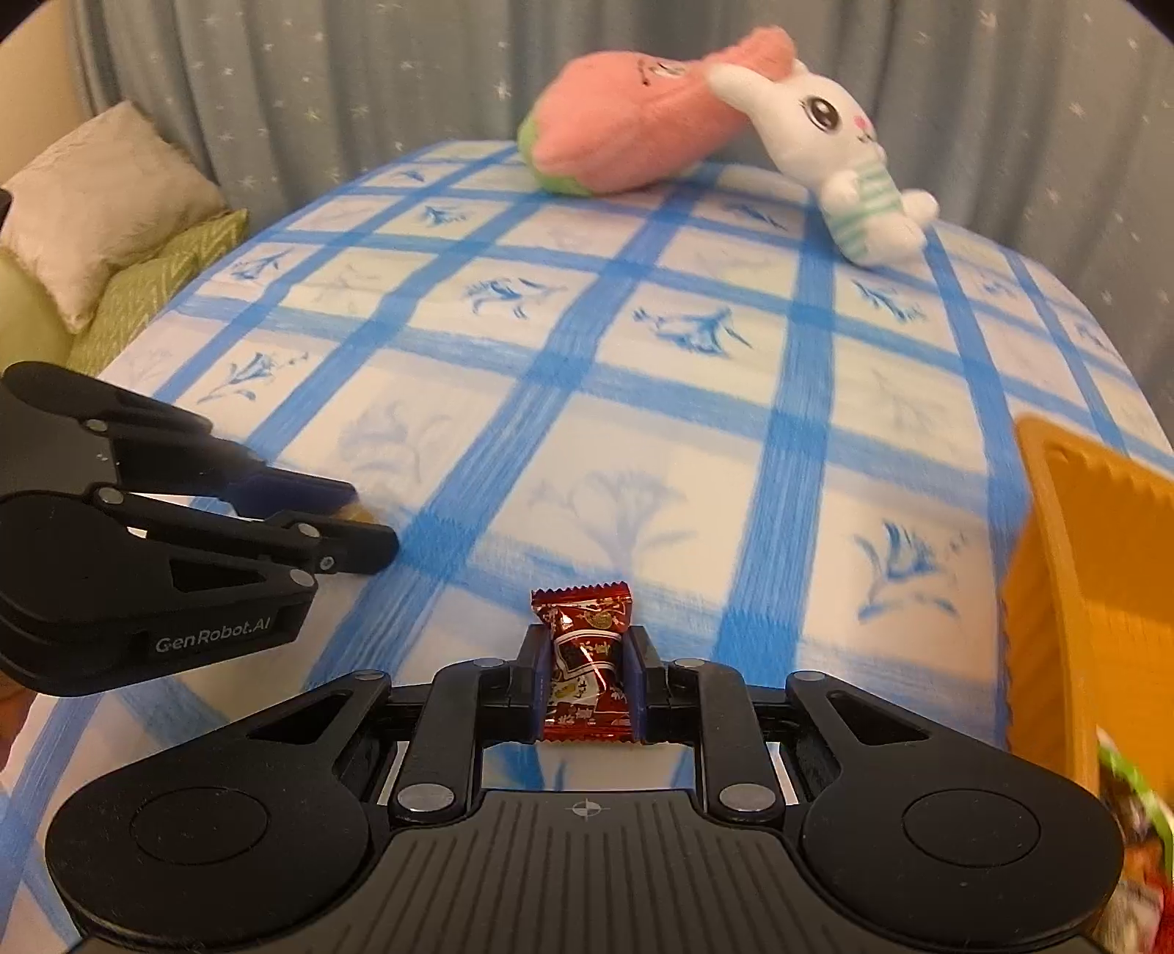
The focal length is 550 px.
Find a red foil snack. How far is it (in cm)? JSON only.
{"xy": [588, 621], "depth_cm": 14.4}
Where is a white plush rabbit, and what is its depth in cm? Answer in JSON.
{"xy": [817, 133], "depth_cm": 28.1}
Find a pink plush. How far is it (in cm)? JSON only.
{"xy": [621, 120], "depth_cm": 33.1}
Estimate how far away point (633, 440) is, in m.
0.234
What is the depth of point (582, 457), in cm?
22.9
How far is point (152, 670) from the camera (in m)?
0.080
